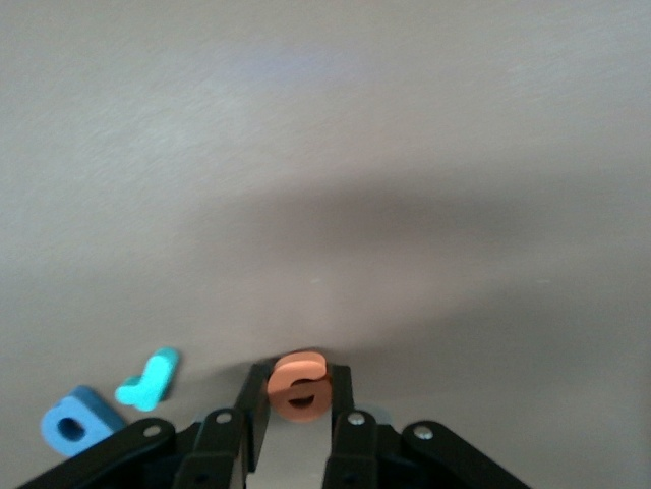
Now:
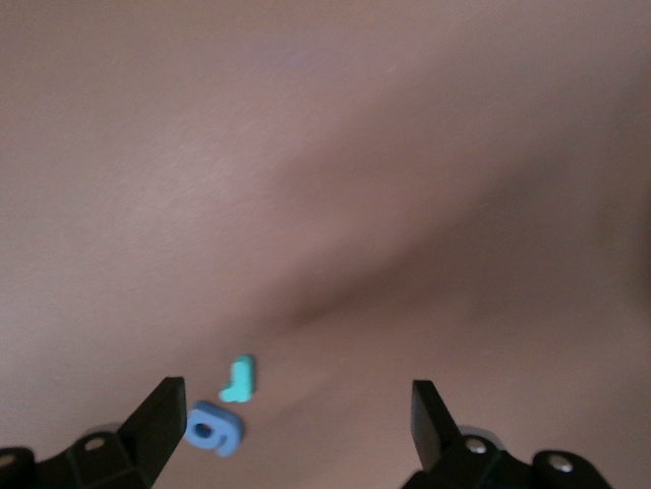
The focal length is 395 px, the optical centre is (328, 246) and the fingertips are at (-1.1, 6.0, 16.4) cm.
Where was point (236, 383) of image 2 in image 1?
[145, 382]
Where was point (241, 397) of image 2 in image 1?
[144, 404]
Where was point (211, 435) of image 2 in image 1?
[78, 438]
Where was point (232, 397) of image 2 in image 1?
[132, 400]
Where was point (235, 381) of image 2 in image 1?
[145, 379]
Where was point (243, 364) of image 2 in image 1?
[165, 360]
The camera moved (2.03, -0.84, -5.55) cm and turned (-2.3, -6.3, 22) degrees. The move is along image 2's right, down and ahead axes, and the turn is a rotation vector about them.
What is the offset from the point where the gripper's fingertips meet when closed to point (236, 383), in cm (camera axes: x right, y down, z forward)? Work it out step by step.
In image 1: (145, 382)
Lens distortion: small
With the camera's turn undone = (145, 382) rotated by (2.3, 6.3, -22) degrees = (254, 408)
Parallax in y = 408 − 383 = 25 px
Pixels from centre = 408 − 246 = 162 px
Depth = (focal length × move down − pixels from centre × move ahead) ÷ parallax = (395 × (-0.84) − 162 × (-5.55)) ÷ 25 = (-331.8 − (-899.1)) ÷ 25 = 567.3 ÷ 25 = 22.7 cm
Right of the camera = (x − centre x) × depth ÷ focal length = (236 − 328) × 22.7 ÷ 395 = -5.3 cm
Down from the camera = (y − centre y) × depth ÷ focal length = (383 − 246) × 22.7 ÷ 395 = 7.9 cm
Offset = (right, down, depth) − fingertips = (-5.3, 7.9, 22.7) − (-1.1, 6.0, 16.4) = (-4.2, 1.9, 6.3) cm
Between the fingers? no
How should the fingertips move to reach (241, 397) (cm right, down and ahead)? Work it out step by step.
In image 1: (144, 404)
Lens distortion: small
With the camera's turn undone = (144, 404) rotated by (2.3, 6.3, -22) degrees = (261, 427)
Parallax in y = 427 − 397 = 30 px
Pixels from centre = 427 − 246 = 181 px
Depth = (focal length × move down − pixels from centre × move ahead) ÷ parallax = (395 × (-0.84) − 181 × (-5.55)) ÷ 30 = (-331.8 − (-1004.55)) ÷ 30 = 672.75 ÷ 30 = 22.4 cm
Right of the camera = (x − centre x) × depth ÷ focal length = (241 − 328) × 22.4 ÷ 395 = -4.9 cm
Down from the camera = (y − centre y) × depth ÷ focal length = (397 − 246) × 22.4 ÷ 395 = 8.6 cm
Offset = (right, down, depth) − fingertips = (-4.9, 8.6, 22.4) − (-1.1, 6.0, 16.4) = (-3.8, 2.6, 6.0) cm
Between the fingers? no
